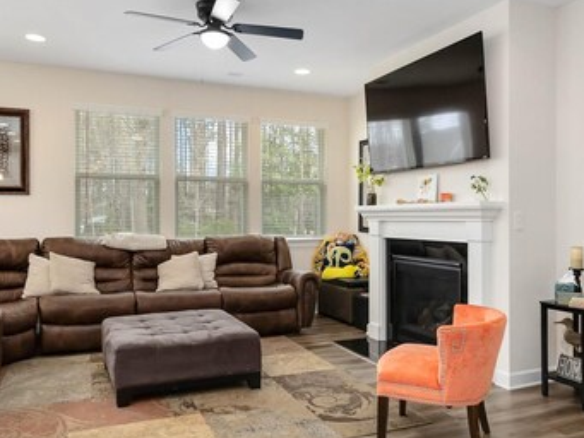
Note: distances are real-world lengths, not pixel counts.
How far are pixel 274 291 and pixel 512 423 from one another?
270 cm

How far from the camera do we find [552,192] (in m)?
3.78

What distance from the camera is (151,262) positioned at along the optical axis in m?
5.27

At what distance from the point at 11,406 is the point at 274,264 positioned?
3.09 metres

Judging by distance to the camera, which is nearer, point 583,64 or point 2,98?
point 583,64

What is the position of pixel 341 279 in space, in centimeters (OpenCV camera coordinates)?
(58, 72, 585)

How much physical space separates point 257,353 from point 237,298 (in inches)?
61.2

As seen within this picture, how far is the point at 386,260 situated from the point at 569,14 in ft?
8.29

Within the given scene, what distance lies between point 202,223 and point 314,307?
1669 mm

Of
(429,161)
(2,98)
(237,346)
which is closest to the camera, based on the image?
(237,346)

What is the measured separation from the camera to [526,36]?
368 centimetres

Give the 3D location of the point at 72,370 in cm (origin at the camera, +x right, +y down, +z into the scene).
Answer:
(-176, 122, 399)

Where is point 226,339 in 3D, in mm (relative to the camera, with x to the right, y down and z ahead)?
(-446, 827, 3406)

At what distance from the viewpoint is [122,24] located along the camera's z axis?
13.4ft

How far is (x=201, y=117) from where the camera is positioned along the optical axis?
5.88 metres

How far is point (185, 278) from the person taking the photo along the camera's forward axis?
5124mm

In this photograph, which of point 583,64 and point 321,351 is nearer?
point 583,64

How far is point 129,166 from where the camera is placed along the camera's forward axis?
18.4 feet

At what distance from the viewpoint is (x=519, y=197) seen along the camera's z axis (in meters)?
3.66

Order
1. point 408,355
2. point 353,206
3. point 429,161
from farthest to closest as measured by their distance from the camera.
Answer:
point 353,206
point 429,161
point 408,355

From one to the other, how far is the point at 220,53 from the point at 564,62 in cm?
292

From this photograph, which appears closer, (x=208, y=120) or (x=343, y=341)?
(x=343, y=341)

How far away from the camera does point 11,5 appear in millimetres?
3729
